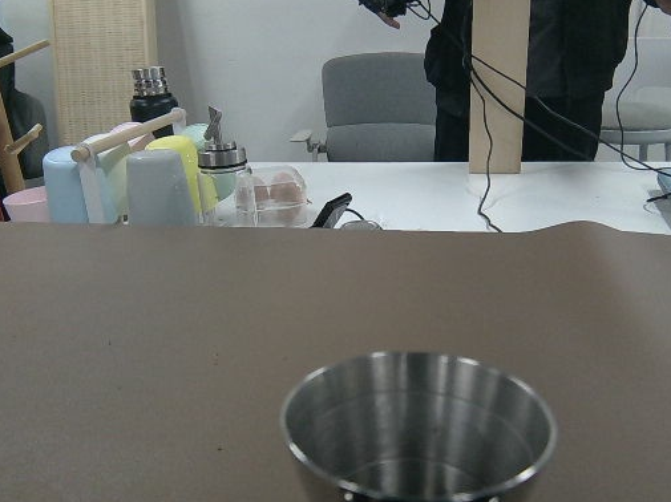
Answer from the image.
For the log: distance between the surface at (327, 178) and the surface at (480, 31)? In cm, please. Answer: 37.1 centimeters.
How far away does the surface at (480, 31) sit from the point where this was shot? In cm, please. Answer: 105.8 centimeters.
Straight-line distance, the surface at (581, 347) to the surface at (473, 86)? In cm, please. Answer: 80.8 centimeters.
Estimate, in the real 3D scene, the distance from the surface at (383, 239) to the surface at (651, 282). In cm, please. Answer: 22.1 centimeters.
